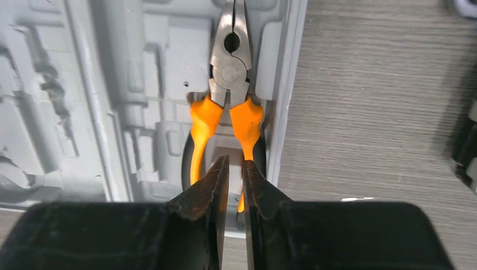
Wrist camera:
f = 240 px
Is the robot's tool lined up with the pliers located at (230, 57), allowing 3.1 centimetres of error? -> no
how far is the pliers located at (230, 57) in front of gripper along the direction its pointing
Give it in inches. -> 1.6 inches
